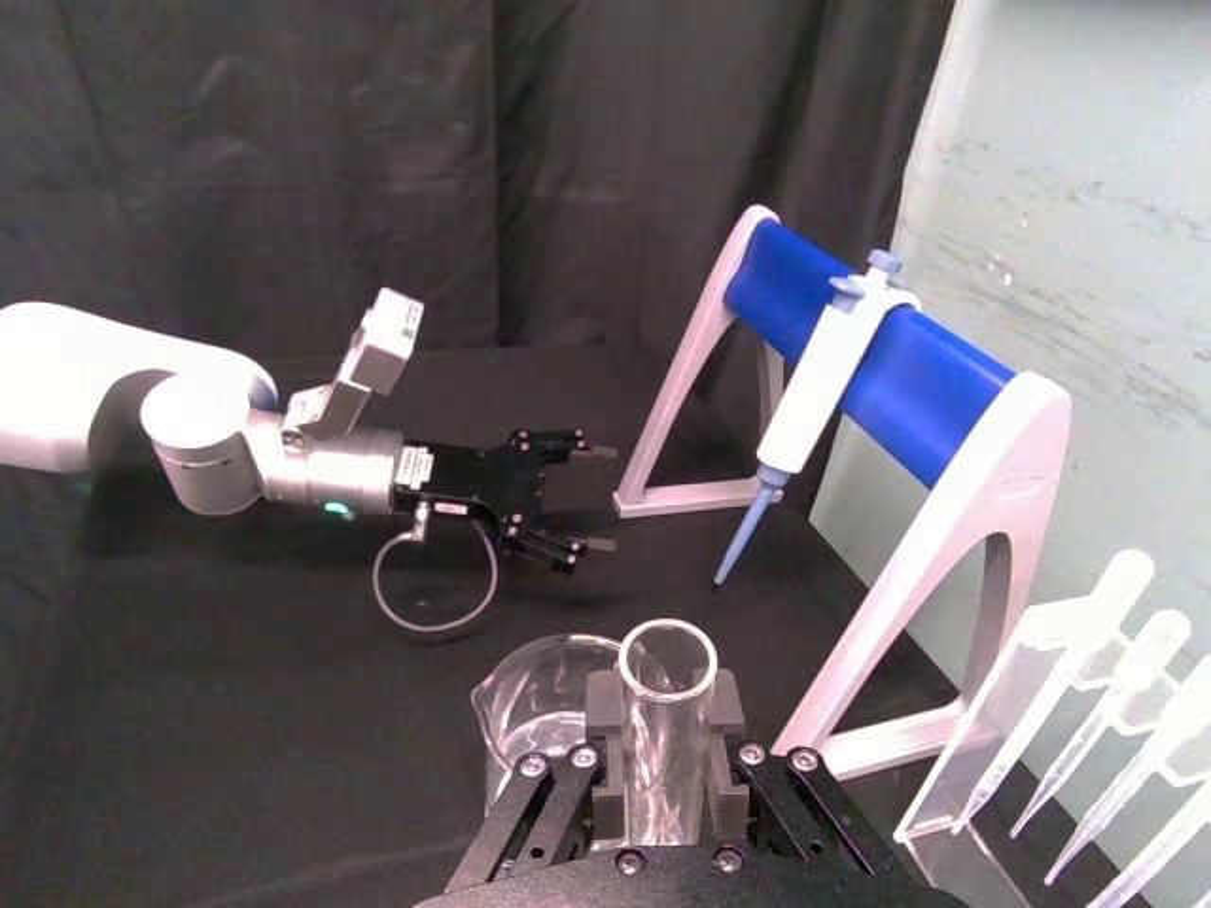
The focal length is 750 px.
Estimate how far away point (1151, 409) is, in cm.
66.2
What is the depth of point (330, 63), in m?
0.709
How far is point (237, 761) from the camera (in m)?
0.433
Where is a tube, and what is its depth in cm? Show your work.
Position in the image: (666, 661)
Endpoints: (623, 732), (708, 732)
Span in the image = 708 - 623 = 85 px
Physical span ≈ 1.6 cm
Depth = focal length × physical span / span in the image = 750 × 1.6 / 85 = 14.1 cm
